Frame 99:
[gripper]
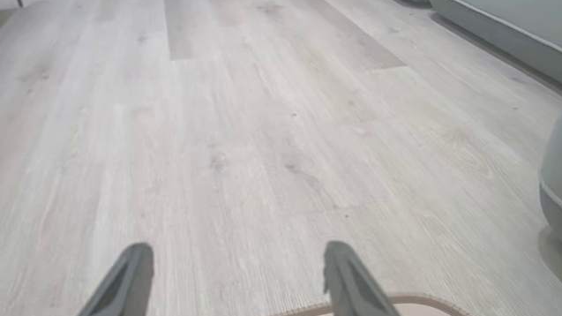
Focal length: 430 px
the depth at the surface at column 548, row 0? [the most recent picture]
120.6 cm
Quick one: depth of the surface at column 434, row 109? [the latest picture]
119.4 cm
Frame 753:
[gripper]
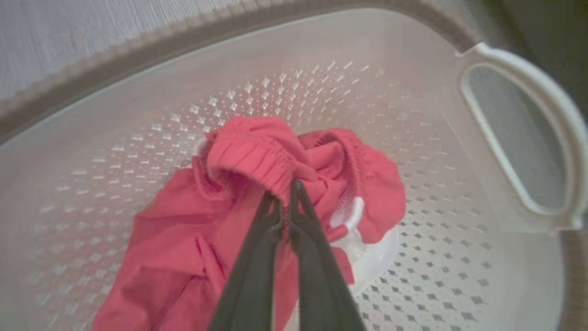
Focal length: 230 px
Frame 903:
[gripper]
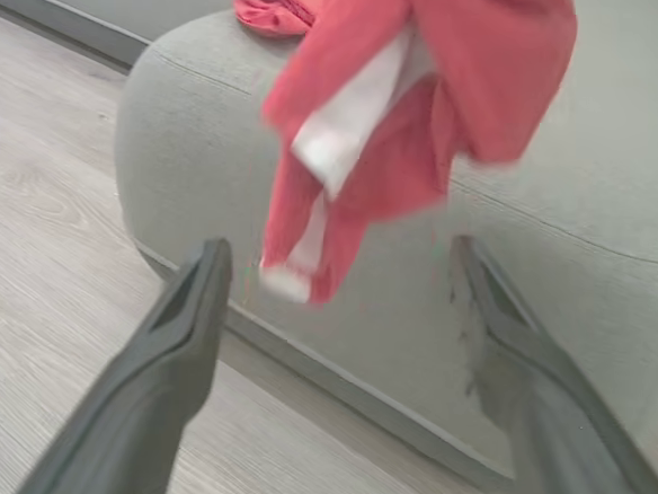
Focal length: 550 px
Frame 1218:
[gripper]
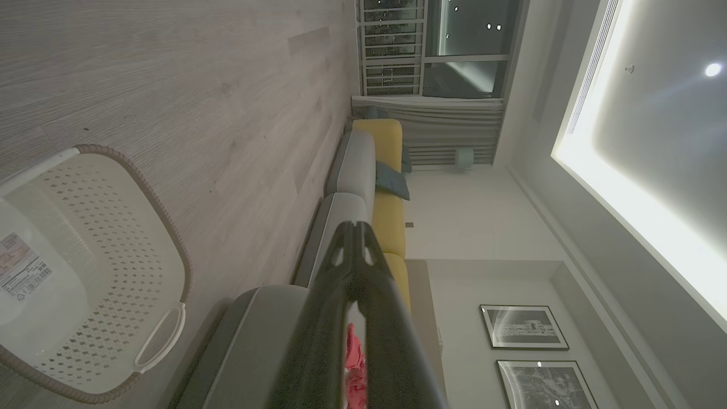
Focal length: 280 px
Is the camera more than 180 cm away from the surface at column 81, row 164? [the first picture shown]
no
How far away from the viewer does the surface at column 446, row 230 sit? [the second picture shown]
17.9 cm
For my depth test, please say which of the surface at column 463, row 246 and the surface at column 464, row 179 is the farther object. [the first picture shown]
the surface at column 464, row 179
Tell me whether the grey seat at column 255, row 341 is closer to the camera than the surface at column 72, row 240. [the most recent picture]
no
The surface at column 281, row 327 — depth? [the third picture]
56.6 cm
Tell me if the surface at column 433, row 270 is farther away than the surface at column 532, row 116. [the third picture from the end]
no
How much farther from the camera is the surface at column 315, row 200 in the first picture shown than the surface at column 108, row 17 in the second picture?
61.7 cm
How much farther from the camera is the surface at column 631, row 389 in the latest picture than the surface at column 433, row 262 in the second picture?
179.5 cm
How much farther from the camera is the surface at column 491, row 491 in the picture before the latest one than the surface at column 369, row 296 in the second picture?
38.3 cm
